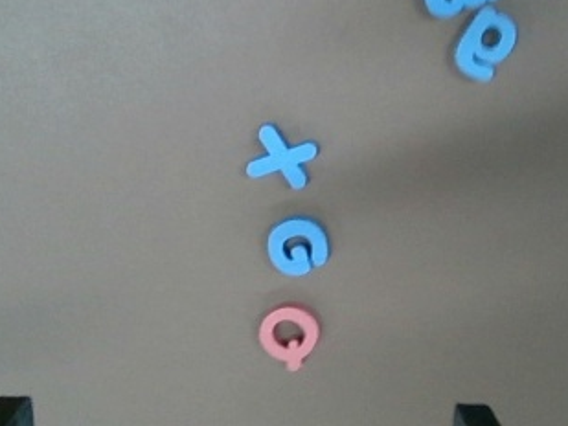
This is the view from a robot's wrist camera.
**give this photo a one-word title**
letters

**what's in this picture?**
a few blue foam-like letters or characters and one pink one are scattered on a plain grey-brown surface, with two dark gripper tips at the bottom corners.

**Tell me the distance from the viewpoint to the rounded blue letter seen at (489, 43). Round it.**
Roughly 35 cm

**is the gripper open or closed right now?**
it's open, with its two dark tips well apart.

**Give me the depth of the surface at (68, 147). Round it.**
Roughly 38 cm

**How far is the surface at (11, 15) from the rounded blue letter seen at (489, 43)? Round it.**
Roughly 25 cm

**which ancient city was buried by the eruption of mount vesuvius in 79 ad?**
pompeii

